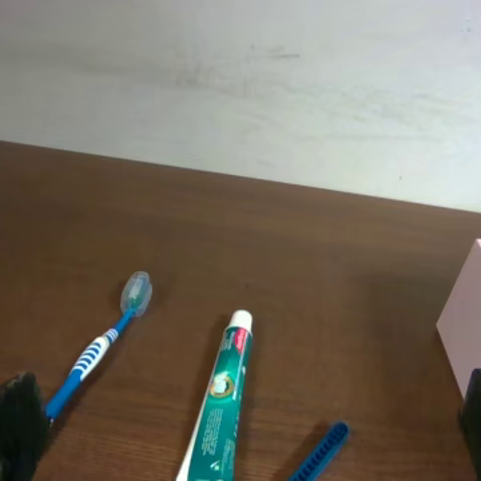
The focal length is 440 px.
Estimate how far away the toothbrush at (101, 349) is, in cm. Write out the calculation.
Real size ~ 12.9 cm
Edges: (56, 418), (149, 277)
Apparent size = sqrt((149 - 56)**2 + (418 - 277)**2) = 169 px
Depth = focal length * real size / apparent size = 440 * 12.9 / 169 = 33.6 cm
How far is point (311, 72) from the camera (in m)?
0.548
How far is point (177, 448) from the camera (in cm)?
26.0
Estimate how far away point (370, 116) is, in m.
0.569
